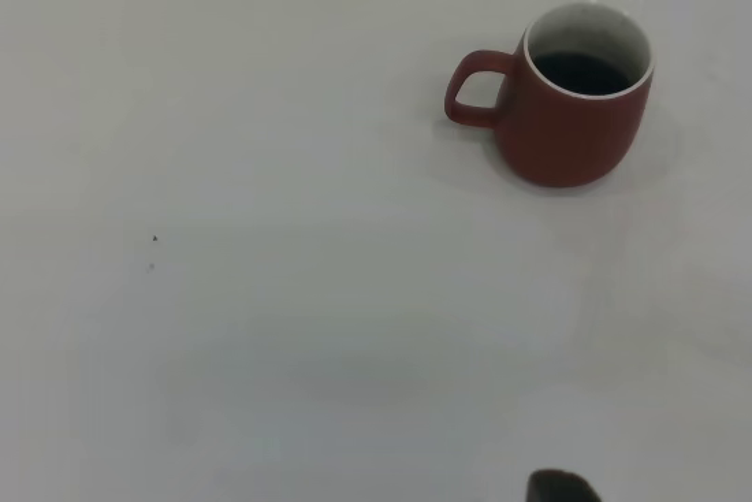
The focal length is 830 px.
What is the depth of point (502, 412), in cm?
49.3
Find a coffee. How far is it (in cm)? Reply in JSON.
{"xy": [580, 74], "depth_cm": 55.1}
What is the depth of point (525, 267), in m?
0.536
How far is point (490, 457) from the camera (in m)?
0.482
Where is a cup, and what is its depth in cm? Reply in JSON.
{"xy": [565, 116], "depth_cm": 50.7}
